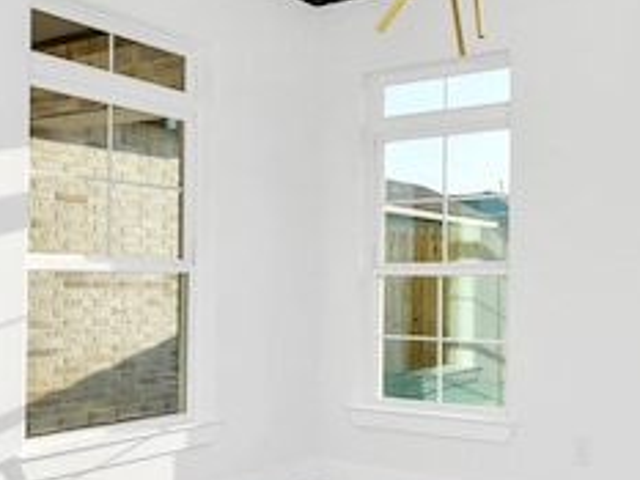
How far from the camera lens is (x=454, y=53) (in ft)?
13.7

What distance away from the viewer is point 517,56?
3.95m

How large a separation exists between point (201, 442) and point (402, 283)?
4.40 ft

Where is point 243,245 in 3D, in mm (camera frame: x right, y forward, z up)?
(-364, 4336, -33)

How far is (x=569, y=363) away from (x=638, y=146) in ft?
3.46

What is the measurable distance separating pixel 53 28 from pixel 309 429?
2422mm

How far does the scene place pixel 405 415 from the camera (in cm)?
433

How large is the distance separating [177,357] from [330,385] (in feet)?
3.11

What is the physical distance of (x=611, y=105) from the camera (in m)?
3.62

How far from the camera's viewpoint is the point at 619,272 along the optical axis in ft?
11.7

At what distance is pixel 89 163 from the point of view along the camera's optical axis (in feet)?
12.5

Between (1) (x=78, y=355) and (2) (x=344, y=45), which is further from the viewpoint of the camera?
(2) (x=344, y=45)

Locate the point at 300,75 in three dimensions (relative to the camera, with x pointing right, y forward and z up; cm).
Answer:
(-8, 471, 92)

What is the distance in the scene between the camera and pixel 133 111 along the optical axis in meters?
3.97

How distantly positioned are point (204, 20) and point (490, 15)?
141 cm

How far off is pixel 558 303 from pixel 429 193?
3.37ft

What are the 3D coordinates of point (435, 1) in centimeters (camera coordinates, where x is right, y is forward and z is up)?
(62, 427, 124)

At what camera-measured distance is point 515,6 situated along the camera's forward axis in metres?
3.97

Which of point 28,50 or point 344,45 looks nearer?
point 28,50

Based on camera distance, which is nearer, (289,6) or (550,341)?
(550,341)

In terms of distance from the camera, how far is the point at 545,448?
378cm
